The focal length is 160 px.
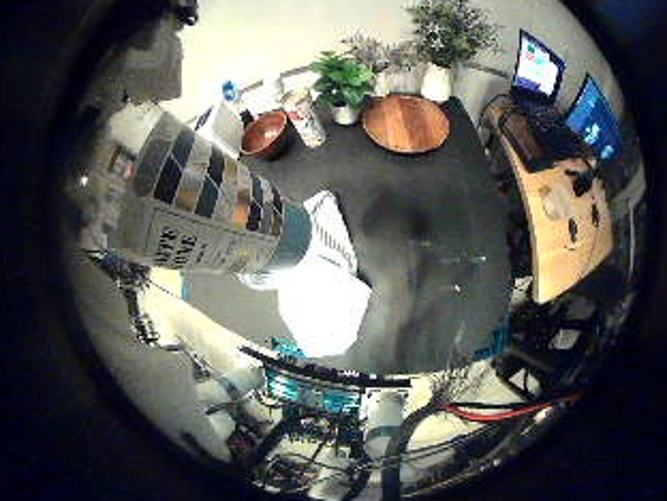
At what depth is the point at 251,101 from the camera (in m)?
0.502

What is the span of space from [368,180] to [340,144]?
16.0 cm

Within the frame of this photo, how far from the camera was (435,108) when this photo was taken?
297 millimetres

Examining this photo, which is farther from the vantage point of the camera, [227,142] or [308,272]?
[227,142]

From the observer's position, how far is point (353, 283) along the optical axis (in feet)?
1.023

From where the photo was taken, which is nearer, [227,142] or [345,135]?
[345,135]

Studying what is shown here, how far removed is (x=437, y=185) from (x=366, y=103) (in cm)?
38.7

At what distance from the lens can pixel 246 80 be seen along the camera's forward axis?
0.381 meters

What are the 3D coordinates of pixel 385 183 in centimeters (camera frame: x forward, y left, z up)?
(36.9, -13.3, 16.8)

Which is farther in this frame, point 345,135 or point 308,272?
point 345,135

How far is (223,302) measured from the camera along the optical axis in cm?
47.2

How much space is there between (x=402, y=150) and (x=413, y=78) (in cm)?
39.5

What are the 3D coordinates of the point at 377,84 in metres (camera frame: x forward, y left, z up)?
(0.319, -0.128, 0.515)

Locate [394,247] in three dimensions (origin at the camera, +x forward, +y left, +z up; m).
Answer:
(0.352, -0.137, 0.003)

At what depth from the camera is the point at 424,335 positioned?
31.6 centimetres

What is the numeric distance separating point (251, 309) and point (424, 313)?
0.443 meters

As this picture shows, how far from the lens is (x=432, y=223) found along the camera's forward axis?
1.081ft

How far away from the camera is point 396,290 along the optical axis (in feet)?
1.129

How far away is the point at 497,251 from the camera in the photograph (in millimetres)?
275

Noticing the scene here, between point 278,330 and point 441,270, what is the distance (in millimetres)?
422

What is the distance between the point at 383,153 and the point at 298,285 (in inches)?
15.71
